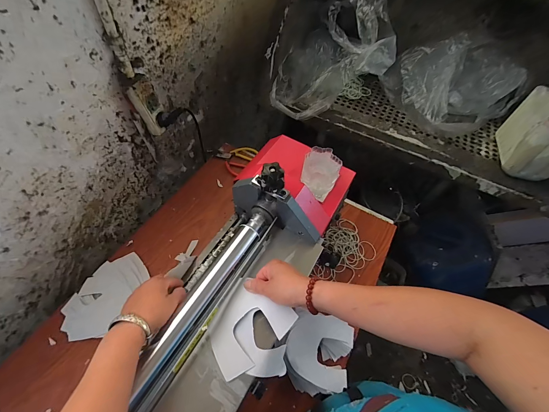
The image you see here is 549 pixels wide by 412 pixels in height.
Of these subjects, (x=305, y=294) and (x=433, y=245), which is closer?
(x=305, y=294)

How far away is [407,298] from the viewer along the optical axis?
0.330 m

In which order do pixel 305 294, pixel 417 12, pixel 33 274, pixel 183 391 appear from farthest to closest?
pixel 417 12, pixel 33 274, pixel 183 391, pixel 305 294

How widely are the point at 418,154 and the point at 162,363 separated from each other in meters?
0.818

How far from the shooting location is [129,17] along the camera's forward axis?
1.802 ft

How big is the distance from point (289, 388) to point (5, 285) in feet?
2.098

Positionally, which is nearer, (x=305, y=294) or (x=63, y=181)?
(x=305, y=294)

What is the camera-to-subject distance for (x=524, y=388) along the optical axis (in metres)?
0.234

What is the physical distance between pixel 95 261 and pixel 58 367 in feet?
0.932

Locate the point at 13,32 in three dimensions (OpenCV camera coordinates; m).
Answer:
(-0.395, -0.262, 0.401)

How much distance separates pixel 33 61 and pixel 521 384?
0.763 meters

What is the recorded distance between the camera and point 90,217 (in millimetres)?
688

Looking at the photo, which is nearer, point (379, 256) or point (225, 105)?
point (379, 256)

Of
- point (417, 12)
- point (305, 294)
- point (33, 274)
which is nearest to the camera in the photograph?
point (305, 294)

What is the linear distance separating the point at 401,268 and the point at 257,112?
3.529ft

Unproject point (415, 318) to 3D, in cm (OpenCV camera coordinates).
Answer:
(17.1, 13.6, 32.0)

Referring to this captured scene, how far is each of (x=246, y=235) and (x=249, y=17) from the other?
2.739ft

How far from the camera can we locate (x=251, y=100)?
118.0cm

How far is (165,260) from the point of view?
2.197 feet

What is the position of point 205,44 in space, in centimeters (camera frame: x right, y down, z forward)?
(-20.4, -47.7, 78.3)

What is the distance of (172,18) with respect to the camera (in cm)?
64.2

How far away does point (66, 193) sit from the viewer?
59.9 centimetres

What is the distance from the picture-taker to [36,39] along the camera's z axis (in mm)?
430
